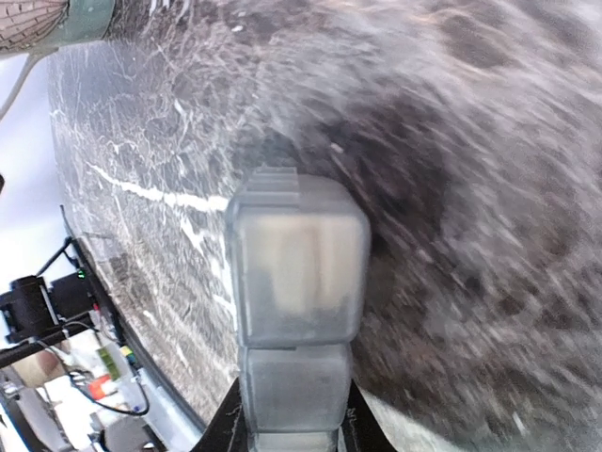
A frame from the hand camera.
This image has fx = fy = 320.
depth at the point at (79, 221) ... 371 millimeters.
measured depth of the point at (435, 68) ... 54 millimeters.
estimated depth of the point at (484, 316) ... 62 millimeters.
which farther the point at (13, 263) vs the point at (374, 211) ... The point at (13, 263).
distance camera to the point at (549, 338) ... 51 millimeters.
viewer distance to the point at (364, 141) ... 71 millimeters.
